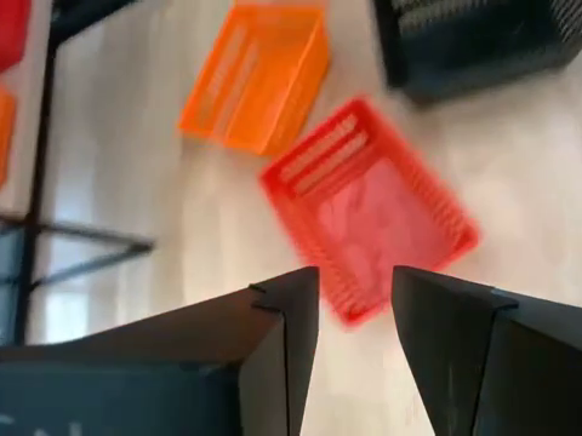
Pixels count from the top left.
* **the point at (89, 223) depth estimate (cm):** 54
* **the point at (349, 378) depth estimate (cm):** 32
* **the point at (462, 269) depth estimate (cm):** 31
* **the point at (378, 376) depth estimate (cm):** 31
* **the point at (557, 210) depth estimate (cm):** 29
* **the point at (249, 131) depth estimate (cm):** 47
